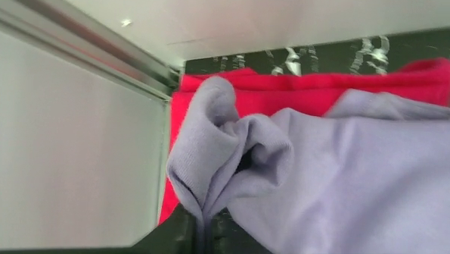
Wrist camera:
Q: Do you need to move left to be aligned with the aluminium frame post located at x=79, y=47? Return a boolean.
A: True
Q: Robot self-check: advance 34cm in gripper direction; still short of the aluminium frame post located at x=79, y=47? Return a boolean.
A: False
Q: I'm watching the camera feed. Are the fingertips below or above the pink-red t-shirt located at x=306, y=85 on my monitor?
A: Below
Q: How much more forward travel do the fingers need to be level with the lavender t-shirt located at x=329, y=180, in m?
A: 0.041m
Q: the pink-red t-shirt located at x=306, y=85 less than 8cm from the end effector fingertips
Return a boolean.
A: False
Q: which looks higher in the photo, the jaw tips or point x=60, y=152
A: Point x=60, y=152
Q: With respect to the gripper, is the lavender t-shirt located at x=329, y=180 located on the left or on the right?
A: Right
